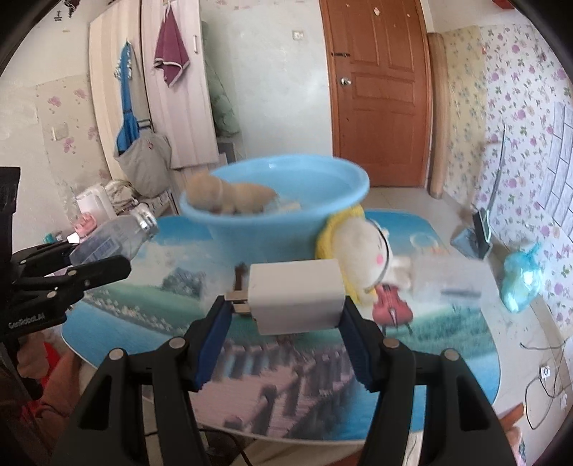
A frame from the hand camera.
Could you estimate how far the surface at 112,261 is from the camera, in cm? Leave out the unit.
11.1
Determine whether the surface at 339,101 is positioned at a distance of less than 80 cm from the camera. (Y/N)
N
Could you check if the surface at 179,180 is closer to the camera than 49 cm? (Y/N)
N
Work out how much farther the surface at 262,56 lies from the camera than the surface at 258,232 does. Measure in cm. Leave out the unit.
91.4
What's the distance to the surface at 299,121 from the camera position, in cm? Leave out the unit.
142.9
